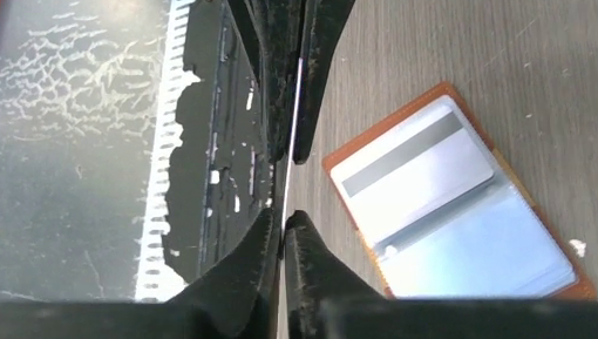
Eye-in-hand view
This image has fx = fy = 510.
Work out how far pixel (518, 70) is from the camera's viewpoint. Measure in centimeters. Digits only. 32.3
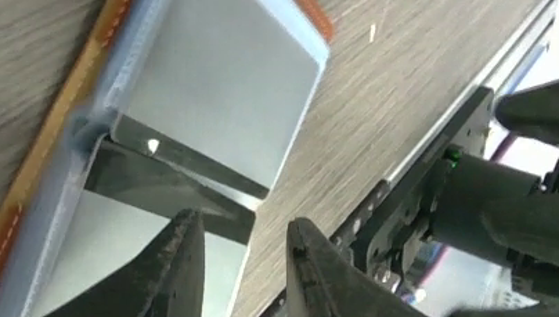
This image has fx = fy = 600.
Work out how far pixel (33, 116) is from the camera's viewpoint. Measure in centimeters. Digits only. 13.8
